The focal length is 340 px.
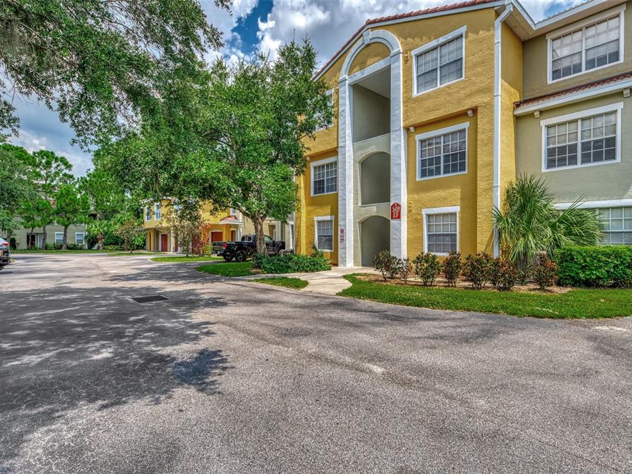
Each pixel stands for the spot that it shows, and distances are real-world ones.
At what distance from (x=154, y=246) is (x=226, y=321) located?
42853 mm

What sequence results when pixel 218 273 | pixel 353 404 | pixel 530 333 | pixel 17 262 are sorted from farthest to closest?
pixel 17 262
pixel 218 273
pixel 530 333
pixel 353 404

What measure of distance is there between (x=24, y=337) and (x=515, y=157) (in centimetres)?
1620

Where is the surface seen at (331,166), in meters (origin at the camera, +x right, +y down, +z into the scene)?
(0.85, -4.00, 19.35)

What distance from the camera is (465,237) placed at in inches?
552

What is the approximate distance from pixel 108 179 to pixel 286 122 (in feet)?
36.8

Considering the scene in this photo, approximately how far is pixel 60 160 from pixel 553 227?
52670mm

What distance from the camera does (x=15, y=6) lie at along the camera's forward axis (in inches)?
249

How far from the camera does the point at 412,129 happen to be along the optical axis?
15.7m

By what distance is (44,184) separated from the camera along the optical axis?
42.5 metres

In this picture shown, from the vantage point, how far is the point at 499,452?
2.78 meters

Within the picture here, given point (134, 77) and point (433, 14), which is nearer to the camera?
point (134, 77)

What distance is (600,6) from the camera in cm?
1238

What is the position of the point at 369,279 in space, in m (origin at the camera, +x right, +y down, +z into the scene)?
(2.02, 1.60, 13.04)

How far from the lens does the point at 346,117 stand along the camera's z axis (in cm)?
1797

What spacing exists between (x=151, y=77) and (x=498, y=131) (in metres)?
11.8

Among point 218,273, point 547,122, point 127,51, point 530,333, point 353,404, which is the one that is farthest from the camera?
point 218,273

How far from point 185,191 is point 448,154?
35.9 feet

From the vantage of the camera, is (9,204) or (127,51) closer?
(127,51)

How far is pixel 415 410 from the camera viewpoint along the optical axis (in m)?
3.44

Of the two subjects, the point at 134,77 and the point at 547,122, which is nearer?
the point at 134,77

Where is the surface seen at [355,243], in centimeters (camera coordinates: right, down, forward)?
(201, 32, 1788)

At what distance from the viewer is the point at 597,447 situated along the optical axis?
2867 millimetres
